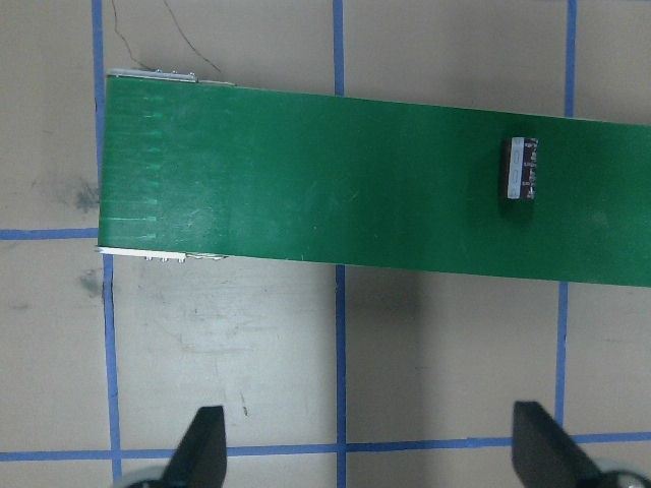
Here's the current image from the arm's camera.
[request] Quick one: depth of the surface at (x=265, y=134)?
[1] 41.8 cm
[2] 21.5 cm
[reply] 1
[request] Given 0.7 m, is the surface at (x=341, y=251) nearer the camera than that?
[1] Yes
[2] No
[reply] 1
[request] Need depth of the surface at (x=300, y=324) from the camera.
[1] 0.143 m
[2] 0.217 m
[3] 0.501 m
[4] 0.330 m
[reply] 3
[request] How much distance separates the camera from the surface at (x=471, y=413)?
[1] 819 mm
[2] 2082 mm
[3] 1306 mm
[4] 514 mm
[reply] 4
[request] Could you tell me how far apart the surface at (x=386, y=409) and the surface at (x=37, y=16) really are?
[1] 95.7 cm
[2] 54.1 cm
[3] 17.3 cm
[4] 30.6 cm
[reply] 2
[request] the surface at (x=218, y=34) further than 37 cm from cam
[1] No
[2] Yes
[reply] 2
